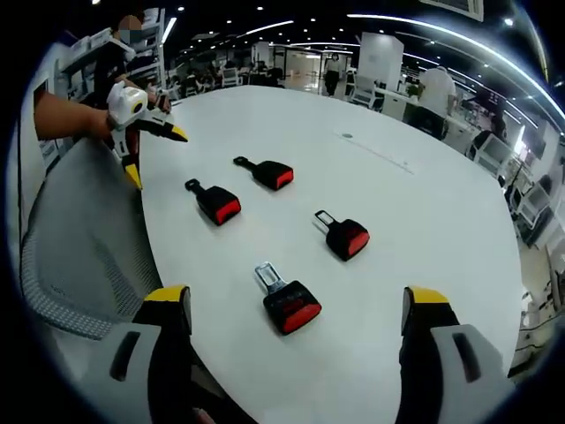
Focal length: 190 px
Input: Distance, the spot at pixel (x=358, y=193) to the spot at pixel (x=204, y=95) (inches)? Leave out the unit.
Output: 61.2
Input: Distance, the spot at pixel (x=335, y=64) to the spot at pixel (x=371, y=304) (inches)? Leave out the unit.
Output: 218.2
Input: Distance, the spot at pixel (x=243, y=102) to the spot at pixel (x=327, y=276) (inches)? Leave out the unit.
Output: 39.9
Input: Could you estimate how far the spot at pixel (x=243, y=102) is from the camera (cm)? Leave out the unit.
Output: 90.5
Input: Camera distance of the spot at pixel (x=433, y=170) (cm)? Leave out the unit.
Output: 47.3
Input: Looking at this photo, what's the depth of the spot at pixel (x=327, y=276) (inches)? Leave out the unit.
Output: 9.0
